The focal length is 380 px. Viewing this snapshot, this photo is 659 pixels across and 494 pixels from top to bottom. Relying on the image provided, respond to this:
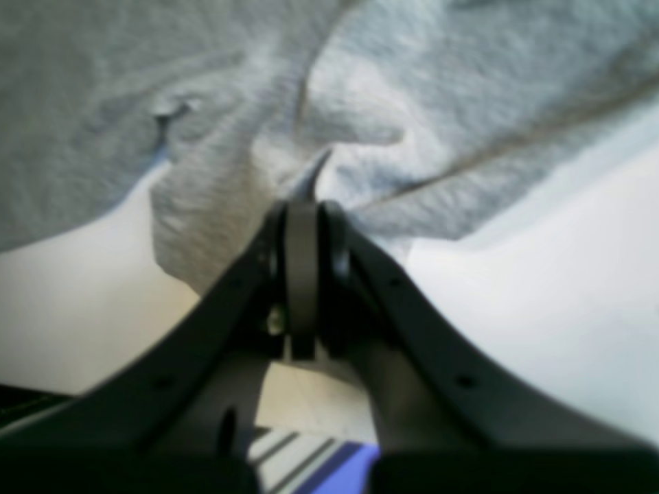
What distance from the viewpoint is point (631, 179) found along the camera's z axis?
0.316ft

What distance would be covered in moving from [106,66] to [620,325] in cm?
26.7

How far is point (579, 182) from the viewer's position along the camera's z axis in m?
0.10

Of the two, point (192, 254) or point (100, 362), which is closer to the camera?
point (192, 254)

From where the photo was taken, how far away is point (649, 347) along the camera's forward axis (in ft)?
0.31

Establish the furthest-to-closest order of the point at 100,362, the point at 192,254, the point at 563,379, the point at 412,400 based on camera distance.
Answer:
the point at 100,362
the point at 192,254
the point at 563,379
the point at 412,400

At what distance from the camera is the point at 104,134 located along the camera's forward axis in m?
0.21

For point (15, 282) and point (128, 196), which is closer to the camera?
point (128, 196)

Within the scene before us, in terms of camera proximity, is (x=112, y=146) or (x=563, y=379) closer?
(x=563, y=379)

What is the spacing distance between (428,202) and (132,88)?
0.584 ft

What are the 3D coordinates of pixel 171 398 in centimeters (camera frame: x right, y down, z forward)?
(-2.3, 2.2, 5.4)

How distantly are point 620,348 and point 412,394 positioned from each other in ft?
0.22

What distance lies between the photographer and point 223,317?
72mm

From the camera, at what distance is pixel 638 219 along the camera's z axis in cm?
9.5

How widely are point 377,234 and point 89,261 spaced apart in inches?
7.87

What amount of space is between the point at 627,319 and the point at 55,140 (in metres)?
0.31

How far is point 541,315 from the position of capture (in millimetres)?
107

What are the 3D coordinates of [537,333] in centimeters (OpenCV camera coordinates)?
(5.8, 2.4, 10.7)

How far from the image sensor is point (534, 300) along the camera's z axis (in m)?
0.11

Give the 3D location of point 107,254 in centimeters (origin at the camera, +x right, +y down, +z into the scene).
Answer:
(-13.2, 0.4, 22.0)

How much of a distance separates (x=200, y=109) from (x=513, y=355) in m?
0.15

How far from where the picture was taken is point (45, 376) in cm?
28.4

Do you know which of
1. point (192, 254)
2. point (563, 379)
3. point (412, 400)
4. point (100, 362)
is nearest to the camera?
point (412, 400)
